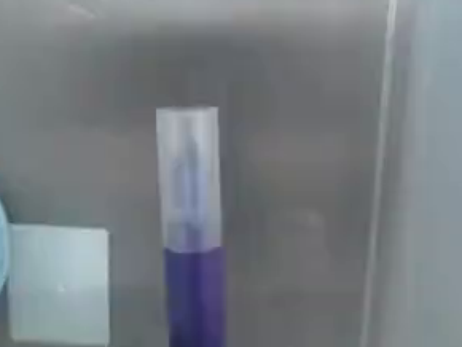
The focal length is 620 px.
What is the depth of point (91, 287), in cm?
21.4
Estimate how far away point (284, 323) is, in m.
0.220
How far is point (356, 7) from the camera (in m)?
0.187
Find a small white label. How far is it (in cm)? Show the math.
Location: (58, 290)
Endpoints: (8, 284), (107, 284)
Size in pixels = 107 - 8 = 99 px
Real size ~ 3.5 cm
Distance = focal length * real size / size in pixels = 620 * 3.5 / 99 = 21.9 cm
